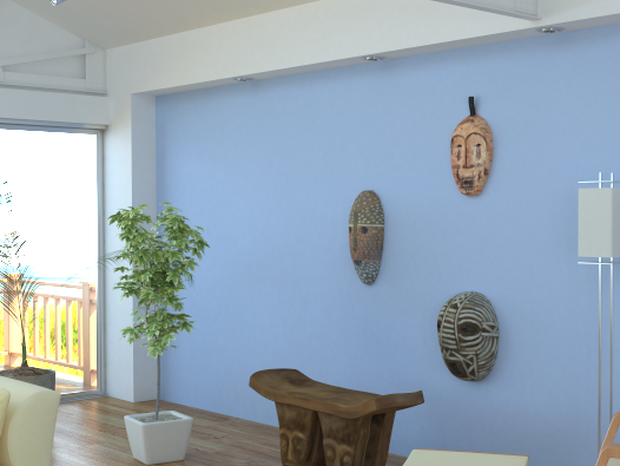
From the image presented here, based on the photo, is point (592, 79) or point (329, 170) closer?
point (592, 79)

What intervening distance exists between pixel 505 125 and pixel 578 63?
20.1 inches

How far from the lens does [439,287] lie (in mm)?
5536

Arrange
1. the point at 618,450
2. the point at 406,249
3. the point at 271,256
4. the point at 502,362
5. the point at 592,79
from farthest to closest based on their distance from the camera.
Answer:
the point at 271,256 > the point at 406,249 > the point at 502,362 > the point at 592,79 > the point at 618,450

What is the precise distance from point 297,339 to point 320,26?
1896 millimetres

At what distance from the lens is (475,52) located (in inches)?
209

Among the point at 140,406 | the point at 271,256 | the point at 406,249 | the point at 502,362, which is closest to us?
the point at 502,362

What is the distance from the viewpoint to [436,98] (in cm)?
553

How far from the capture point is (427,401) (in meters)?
5.61

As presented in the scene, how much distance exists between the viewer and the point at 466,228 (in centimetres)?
538

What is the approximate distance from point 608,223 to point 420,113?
59.4 inches

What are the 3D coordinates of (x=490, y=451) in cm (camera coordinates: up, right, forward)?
(-111, 92, 527)

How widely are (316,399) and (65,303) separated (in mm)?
3129

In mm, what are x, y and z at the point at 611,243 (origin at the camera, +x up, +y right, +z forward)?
(-45, 1293, 4419)

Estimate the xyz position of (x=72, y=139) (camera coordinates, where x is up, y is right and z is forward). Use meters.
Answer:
(0.67, -1.72, 7.71)

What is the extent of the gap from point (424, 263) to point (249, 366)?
5.70 ft

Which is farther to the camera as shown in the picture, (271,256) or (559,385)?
(271,256)

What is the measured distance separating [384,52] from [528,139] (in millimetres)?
976

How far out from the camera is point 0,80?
728 cm

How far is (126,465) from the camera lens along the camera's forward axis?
565cm

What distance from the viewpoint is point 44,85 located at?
7.48m

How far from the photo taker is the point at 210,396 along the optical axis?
283 inches
